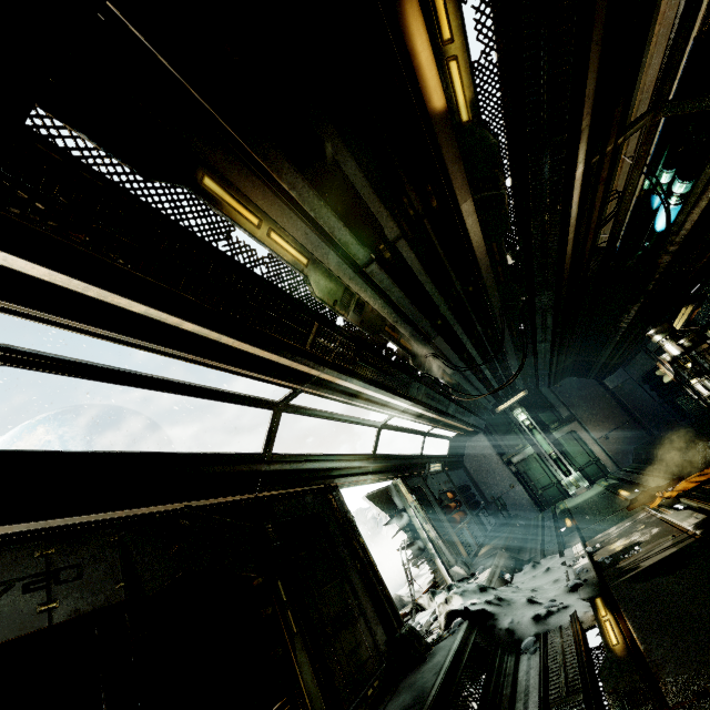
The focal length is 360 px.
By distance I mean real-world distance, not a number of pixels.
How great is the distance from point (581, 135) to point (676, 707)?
15.7 ft

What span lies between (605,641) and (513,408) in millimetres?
13319

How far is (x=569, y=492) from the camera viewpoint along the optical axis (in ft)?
46.9

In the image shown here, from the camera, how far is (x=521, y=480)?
622 inches

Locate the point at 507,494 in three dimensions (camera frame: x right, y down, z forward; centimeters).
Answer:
(683, 623, 1589)

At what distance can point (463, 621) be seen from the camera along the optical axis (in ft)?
17.9

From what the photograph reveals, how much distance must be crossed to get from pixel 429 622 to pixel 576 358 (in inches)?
411

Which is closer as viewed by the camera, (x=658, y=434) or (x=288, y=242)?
(x=288, y=242)

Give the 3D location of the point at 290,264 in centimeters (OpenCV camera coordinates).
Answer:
(-67, -93, 364)

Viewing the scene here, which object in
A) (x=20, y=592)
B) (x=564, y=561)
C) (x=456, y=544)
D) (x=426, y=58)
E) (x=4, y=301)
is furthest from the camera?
(x=456, y=544)

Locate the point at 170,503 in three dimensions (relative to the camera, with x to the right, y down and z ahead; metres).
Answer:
(-1.90, 1.52, 3.65)

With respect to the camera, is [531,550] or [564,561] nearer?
[564,561]

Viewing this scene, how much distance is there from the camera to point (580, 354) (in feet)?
40.4

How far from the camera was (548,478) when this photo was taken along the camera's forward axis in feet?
50.4

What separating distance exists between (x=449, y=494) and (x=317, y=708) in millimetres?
9607

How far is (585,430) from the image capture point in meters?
15.2

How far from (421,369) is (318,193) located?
506 cm

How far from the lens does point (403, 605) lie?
39.0ft

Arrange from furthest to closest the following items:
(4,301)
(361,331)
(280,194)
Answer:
(361,331) > (280,194) > (4,301)

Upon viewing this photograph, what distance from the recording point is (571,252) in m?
5.46

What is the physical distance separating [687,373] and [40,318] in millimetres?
10329

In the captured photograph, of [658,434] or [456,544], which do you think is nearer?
[456,544]

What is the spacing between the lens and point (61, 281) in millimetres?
2209
